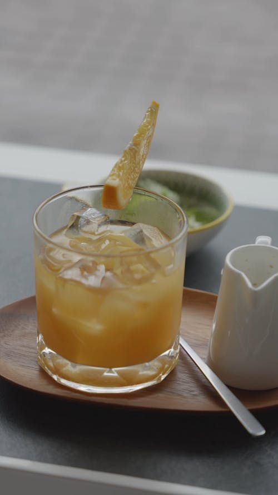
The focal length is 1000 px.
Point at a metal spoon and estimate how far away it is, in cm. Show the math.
Pixel: (226, 393)
Endpoints: (179, 337), (261, 435)
Size in the image = sqrt((261 - 179)**2 + (435 - 337)**2) = 128 px
Real size ~ 6.9 cm
Depth = focal length * real size / size in the image = 1000 * 6.9 / 128 = 53.9 cm
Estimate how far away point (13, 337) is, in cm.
60.6
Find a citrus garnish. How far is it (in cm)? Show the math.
Pixel: (130, 163)
Endpoints: (110, 208), (158, 103)
Size in the image = sqrt((158 - 110)**2 + (208 - 103)**2) = 115 px
Real size ~ 6.4 cm
Depth = focal length * real size / size in the image = 1000 * 6.4 / 115 = 55.7 cm
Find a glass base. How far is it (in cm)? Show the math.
Pixel: (106, 375)
Endpoints: (40, 365), (168, 373)
Size in the image = sqrt((168 - 40)**2 + (373 - 365)**2) = 128 px
Real size ~ 7.1 cm
Depth = focal length * real size / size in the image = 1000 * 7.1 / 128 = 55.5 cm
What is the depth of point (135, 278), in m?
0.53
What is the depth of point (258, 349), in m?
0.55
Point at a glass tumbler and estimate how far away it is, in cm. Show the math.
Pixel: (108, 289)
Endpoints: (102, 186), (107, 393)
Size in the image = sqrt((107 - 102)**2 + (393 - 186)**2) = 207 px
Real size ~ 11.4 cm
Depth = focal length * real size / size in the image = 1000 * 11.4 / 207 = 55.1 cm
